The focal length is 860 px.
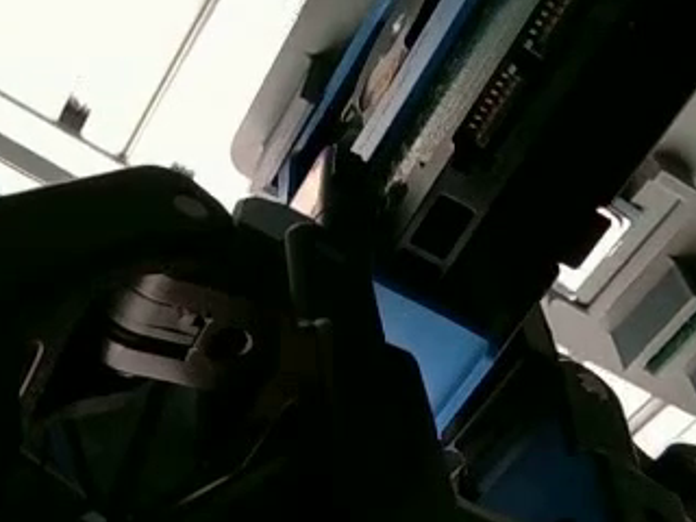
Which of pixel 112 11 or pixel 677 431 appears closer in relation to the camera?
pixel 112 11

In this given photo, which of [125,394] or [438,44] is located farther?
[438,44]

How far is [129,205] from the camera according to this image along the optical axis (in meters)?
0.107

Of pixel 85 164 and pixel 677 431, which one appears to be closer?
pixel 85 164

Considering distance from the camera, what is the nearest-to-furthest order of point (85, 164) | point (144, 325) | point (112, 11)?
point (144, 325) → point (112, 11) → point (85, 164)

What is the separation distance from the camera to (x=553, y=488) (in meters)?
0.109

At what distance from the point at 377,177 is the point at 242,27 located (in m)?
0.140

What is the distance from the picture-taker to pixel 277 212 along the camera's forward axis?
13.1 centimetres

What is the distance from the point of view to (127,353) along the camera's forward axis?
0.106 meters

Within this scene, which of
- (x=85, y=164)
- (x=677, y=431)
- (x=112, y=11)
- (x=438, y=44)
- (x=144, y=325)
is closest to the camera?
(x=144, y=325)

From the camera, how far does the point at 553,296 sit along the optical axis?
0.969 feet

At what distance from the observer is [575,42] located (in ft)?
0.383

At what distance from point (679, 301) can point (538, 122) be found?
7.32 inches

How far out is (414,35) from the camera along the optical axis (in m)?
0.180

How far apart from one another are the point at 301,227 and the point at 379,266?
1.4 centimetres

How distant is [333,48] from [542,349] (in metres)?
0.159

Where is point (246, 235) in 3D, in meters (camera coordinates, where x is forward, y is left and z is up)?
(0.121, 0.014, 0.003)

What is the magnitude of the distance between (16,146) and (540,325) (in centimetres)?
21.7

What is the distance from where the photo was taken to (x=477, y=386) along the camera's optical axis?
138 mm

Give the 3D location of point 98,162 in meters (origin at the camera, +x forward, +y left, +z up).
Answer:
(0.295, 0.086, 0.034)

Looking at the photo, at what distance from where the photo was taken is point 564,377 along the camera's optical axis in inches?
4.92

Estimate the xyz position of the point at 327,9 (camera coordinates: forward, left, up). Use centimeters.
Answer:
(26.1, 0.6, 7.5)
